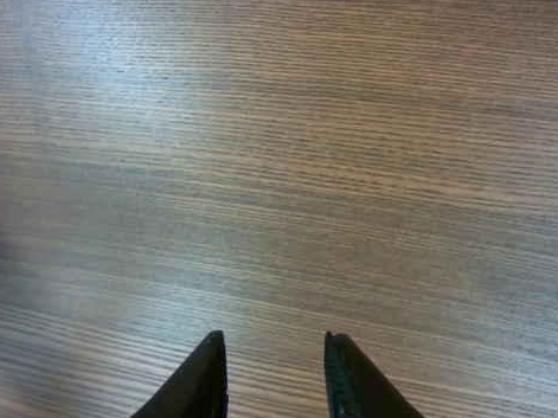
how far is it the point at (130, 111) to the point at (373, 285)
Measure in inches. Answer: Looks like 7.3 inches.
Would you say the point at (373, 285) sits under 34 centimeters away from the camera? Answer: Yes
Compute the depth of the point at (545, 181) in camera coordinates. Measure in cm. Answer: Its depth is about 20.4 centimeters.
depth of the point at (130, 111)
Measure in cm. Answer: 23.9 centimeters.
